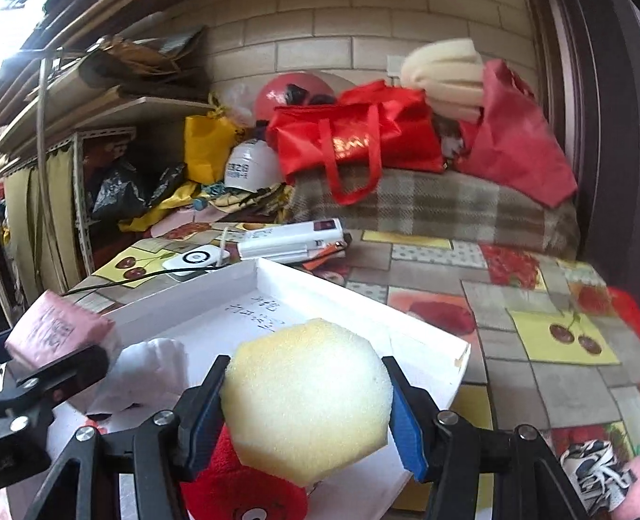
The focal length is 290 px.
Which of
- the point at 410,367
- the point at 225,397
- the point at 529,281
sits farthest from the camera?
the point at 529,281

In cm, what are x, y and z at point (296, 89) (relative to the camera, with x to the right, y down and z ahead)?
(-5.8, -46.7, 69.0)

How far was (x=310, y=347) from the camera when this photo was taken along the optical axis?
0.108m

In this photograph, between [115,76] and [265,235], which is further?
[115,76]

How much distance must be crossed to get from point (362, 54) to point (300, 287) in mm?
907

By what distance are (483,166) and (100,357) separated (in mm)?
724

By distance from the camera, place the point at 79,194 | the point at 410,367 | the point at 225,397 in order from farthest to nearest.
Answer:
1. the point at 79,194
2. the point at 410,367
3. the point at 225,397

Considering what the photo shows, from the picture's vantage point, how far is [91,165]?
2.479ft

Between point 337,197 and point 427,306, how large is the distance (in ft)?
1.265

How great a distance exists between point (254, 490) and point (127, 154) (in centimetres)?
112.0

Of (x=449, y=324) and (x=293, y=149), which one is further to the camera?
(x=293, y=149)

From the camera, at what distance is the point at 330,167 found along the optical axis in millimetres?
608

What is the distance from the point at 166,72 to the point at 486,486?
1.176 meters

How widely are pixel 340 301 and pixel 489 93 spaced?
595 millimetres

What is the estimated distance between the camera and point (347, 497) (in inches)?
4.66

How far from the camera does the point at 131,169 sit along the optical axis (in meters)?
0.798

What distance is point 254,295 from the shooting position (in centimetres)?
32.5

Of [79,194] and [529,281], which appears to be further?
[79,194]

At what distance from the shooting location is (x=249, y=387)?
9.3 cm

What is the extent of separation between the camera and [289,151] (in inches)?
25.35

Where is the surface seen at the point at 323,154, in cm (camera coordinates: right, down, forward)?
(0.8, -23.3, 60.8)

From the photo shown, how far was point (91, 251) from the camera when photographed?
2.640 ft

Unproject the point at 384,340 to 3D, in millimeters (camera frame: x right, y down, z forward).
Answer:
(55, 67, 234)
